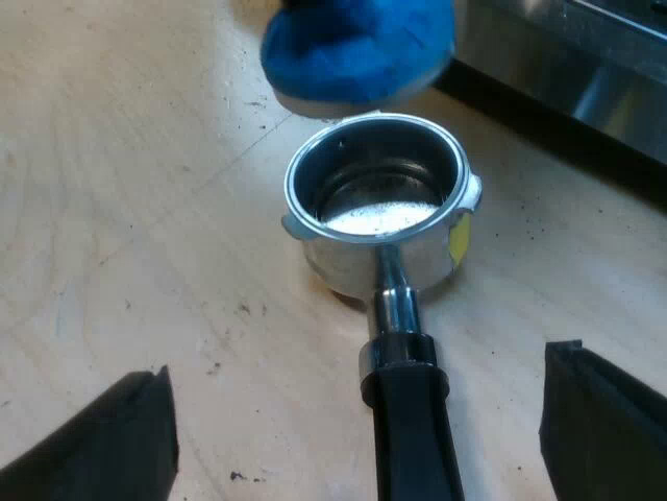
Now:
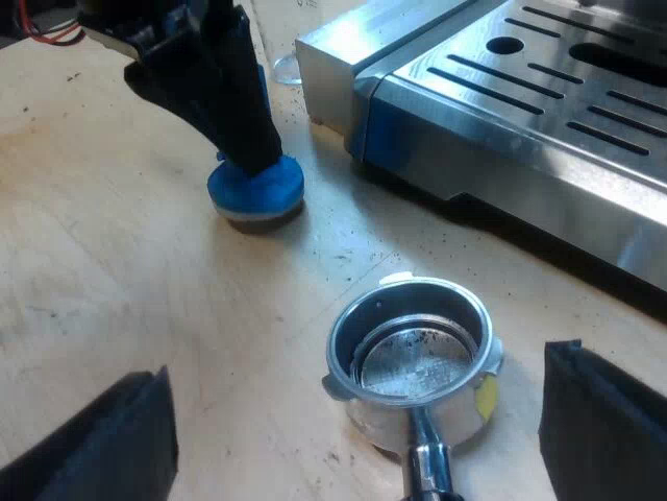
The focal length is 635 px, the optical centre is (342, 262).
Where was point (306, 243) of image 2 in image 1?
[216, 89]
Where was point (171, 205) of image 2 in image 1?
[60, 46]
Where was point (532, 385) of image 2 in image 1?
hidden
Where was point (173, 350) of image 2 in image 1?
[64, 202]
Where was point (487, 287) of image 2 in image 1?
hidden
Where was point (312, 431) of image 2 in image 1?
[220, 283]
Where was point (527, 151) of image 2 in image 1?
out of view
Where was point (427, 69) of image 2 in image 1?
out of view
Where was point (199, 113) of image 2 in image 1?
out of view
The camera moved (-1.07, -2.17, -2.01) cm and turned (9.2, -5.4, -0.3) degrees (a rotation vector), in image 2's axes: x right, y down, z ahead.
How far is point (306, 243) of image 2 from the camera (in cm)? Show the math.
Match in image 1: (216, 89)
Lens distortion: small
With the camera's turn undone = (216, 89) rotated by (-9.2, 5.4, 0.3) degrees = (281, 196)
Parallax in y = 196 - 243 = -47 px
Pixels from centre = 196 - 262 = -66 px
Depth = (focal length · move down - pixels from centre · move ahead) / parallax = (635 · (-2.17) - (-66) · (-2.01)) / (-47) = (-1377.95 - 132.66) / (-47) = -1510.61 / (-47) = 32.1 cm
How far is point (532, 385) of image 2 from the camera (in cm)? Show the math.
Match in image 1: hidden, so can't triangulate
Depth ≈ 25.4 cm
